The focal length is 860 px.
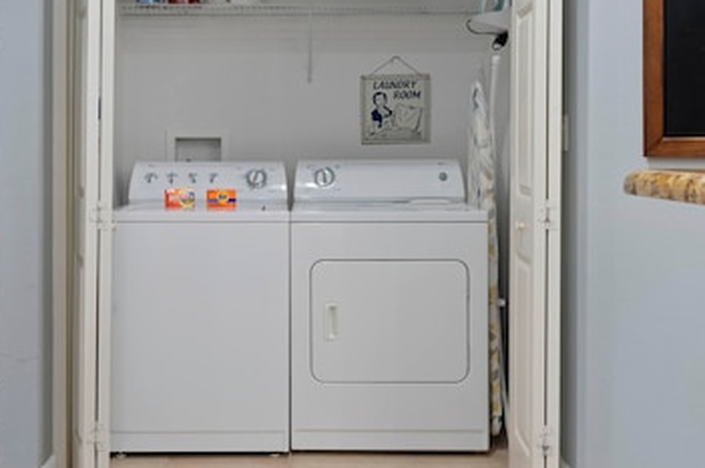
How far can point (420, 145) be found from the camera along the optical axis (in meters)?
3.81

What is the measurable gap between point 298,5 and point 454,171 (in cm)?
101

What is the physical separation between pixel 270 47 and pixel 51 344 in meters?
1.67

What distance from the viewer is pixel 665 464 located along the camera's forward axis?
2481 mm

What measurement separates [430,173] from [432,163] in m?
0.06

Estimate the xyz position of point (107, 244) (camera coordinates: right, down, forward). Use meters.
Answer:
(-0.71, 0.03, 2.49)

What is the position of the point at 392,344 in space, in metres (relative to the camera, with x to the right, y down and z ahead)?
(0.14, 0.40, 3.19)

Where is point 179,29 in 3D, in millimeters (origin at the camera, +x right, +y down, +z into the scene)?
(-751, -890, 3669)

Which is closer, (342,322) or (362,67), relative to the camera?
(342,322)

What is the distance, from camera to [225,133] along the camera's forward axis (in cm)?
374

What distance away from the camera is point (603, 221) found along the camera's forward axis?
2525 mm

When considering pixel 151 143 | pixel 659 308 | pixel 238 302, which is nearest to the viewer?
pixel 659 308

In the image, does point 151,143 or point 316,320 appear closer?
point 316,320

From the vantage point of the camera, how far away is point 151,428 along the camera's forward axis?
3101 millimetres

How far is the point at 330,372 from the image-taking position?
125 inches

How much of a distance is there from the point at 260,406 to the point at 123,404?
487 millimetres

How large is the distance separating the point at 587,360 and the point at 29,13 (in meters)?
1.94

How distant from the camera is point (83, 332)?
2.49 m

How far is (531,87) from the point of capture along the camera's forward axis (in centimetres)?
253

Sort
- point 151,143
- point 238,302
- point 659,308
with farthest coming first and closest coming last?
point 151,143
point 238,302
point 659,308

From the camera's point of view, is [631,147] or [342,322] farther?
[342,322]

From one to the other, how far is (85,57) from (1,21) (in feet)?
0.99

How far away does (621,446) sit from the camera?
2561 mm
